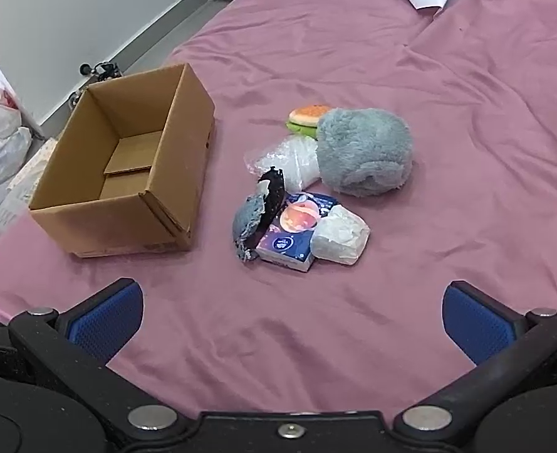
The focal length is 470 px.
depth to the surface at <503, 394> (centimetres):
6
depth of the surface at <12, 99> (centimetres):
136
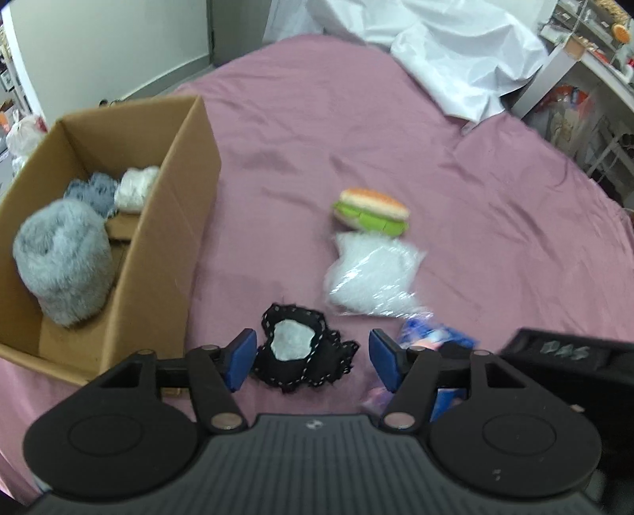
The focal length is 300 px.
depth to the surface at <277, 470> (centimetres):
5
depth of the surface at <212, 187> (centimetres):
22
